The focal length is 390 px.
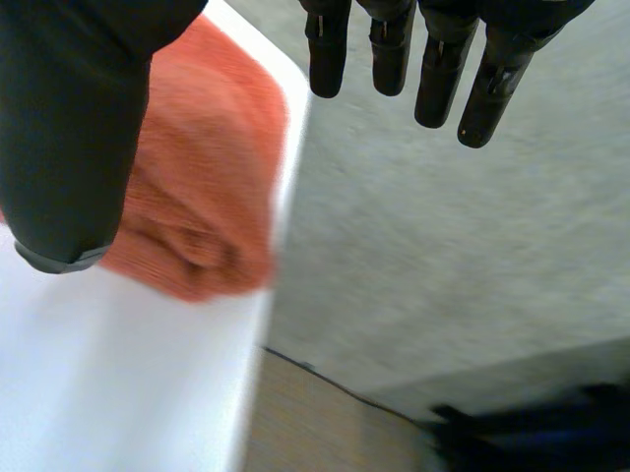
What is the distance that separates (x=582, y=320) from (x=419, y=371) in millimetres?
439

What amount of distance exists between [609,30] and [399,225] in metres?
0.408

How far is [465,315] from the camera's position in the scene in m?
0.909

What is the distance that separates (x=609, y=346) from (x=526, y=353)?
0.614ft

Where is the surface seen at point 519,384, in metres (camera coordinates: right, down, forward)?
(0.600, 0.440, 1.110)

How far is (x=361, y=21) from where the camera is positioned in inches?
19.97

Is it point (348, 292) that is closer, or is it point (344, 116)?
point (344, 116)

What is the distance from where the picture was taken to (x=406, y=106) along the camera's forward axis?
57.9cm

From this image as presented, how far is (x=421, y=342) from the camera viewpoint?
101.3 cm

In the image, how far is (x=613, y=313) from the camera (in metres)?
0.853

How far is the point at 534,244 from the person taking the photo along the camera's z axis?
0.740 metres

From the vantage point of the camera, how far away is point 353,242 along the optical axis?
2.569 ft

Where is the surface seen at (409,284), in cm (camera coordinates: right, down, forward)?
(21.7, 11.4, 85.6)

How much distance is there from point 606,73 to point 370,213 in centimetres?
39.9

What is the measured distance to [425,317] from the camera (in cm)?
93.1

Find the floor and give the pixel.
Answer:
[326, 423]

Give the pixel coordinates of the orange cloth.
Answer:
[212,177]

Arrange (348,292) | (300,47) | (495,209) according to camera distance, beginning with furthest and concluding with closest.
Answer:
(348,292) → (495,209) → (300,47)
